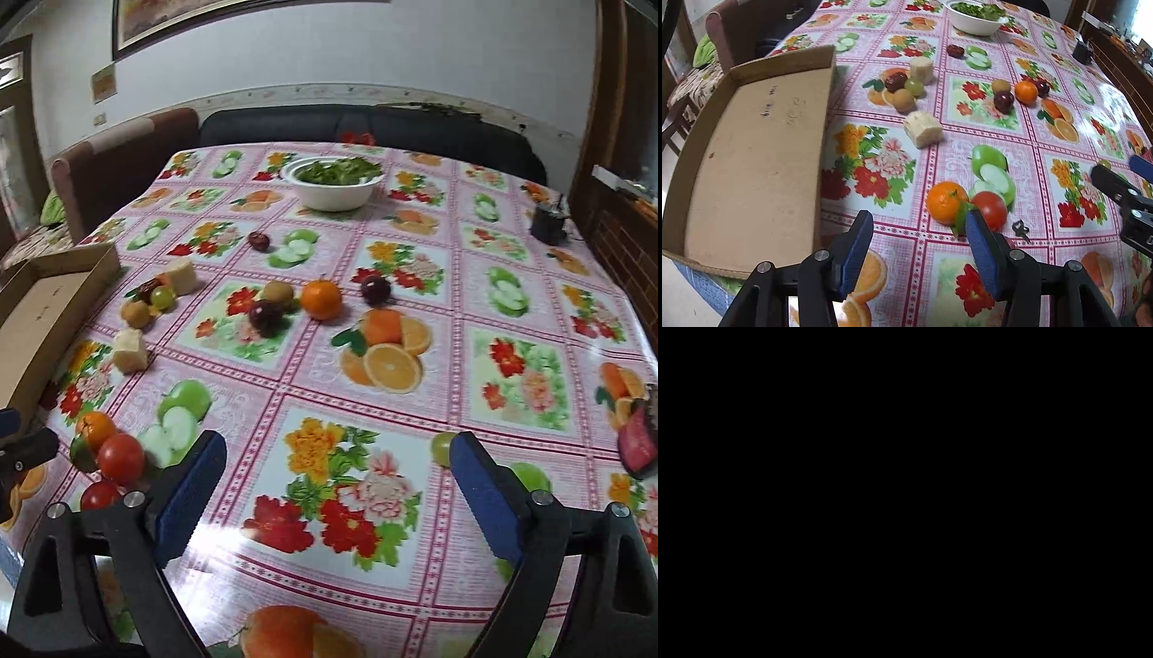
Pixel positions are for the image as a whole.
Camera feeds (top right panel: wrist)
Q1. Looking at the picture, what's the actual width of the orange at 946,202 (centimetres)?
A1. 2.9

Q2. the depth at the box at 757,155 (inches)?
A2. 7.0

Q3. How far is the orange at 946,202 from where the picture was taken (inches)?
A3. 5.9

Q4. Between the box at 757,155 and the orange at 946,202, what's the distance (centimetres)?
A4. 20.1

